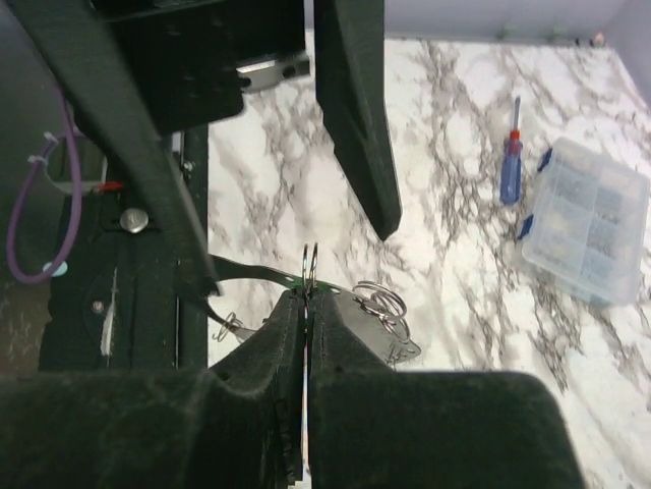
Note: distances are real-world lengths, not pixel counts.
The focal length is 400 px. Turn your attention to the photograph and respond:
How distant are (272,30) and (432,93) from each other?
0.494 metres

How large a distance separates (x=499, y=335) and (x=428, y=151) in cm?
25.9

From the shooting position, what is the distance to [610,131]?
2.024 ft

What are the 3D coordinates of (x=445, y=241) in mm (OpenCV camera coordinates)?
(144, -7, 492)

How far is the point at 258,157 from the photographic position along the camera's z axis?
19.99 inches

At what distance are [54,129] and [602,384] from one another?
709 millimetres

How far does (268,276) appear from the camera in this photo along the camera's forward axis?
17.32 inches

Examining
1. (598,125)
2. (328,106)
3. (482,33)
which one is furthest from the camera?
(482,33)

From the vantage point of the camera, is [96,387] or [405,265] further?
[405,265]

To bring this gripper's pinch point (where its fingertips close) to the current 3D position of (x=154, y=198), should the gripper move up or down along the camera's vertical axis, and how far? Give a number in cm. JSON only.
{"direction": "up", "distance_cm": 3.3}

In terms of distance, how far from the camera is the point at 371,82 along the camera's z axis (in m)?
0.124

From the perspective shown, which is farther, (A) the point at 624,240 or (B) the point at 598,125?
(B) the point at 598,125

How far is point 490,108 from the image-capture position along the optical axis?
1.970 feet

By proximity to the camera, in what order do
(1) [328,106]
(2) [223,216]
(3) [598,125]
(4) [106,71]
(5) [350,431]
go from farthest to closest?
1. (3) [598,125]
2. (2) [223,216]
3. (1) [328,106]
4. (4) [106,71]
5. (5) [350,431]

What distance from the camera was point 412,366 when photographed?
0.425m

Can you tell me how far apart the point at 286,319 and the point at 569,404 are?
17.60 inches

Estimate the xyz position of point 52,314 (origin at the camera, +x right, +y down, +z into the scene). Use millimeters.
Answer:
(-277, 67, 396)

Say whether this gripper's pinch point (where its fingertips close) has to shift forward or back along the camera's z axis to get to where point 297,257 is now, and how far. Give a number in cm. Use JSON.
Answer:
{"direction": "forward", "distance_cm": 30.9}

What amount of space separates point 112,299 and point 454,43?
2.070 ft

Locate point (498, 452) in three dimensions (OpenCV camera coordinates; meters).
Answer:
(0.012, 0.015, 0.029)

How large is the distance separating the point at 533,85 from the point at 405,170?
298 millimetres

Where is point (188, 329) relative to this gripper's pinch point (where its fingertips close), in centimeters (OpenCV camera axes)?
(-13.9, 6.5, 26.2)

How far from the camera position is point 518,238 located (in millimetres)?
483

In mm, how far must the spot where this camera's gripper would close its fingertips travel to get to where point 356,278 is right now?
310

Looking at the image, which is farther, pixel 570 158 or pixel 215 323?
pixel 570 158

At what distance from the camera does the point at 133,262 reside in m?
0.429

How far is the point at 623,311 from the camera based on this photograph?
0.486 meters
